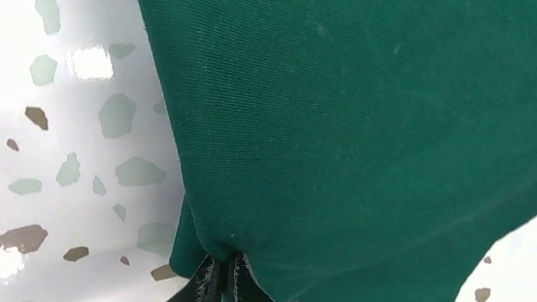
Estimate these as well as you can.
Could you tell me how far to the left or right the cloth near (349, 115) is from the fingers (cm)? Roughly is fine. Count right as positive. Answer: 5
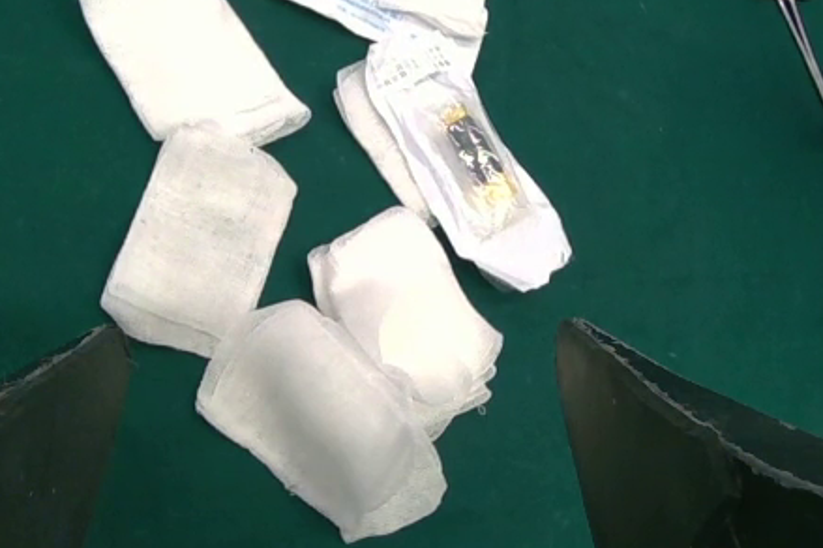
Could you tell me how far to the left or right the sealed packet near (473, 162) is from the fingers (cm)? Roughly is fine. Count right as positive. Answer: 5
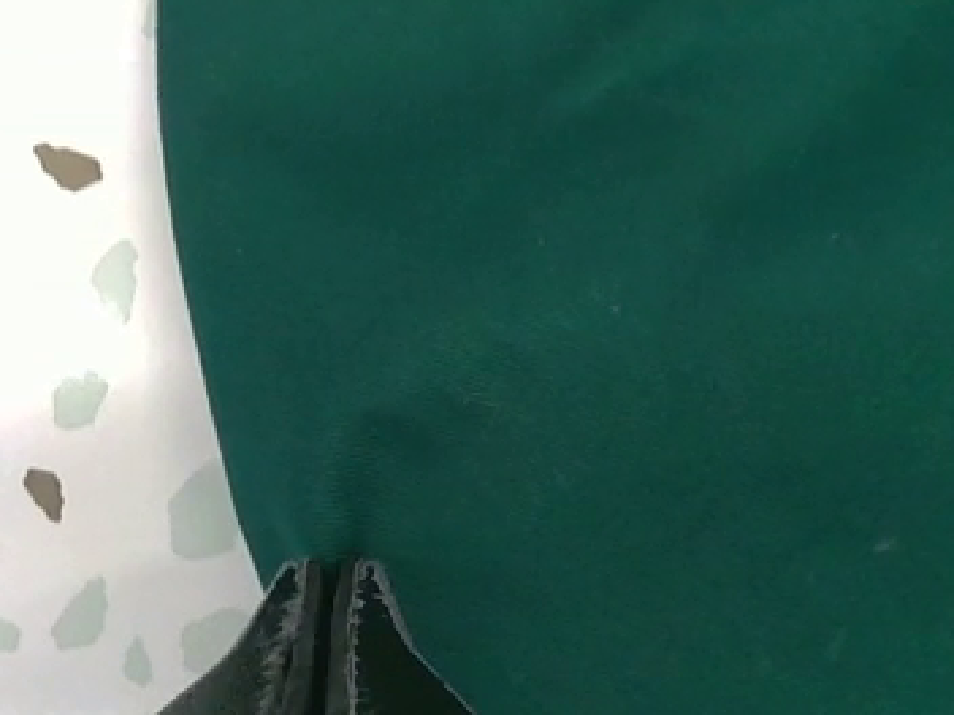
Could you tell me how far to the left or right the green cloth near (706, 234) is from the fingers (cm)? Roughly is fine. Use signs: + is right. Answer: 7
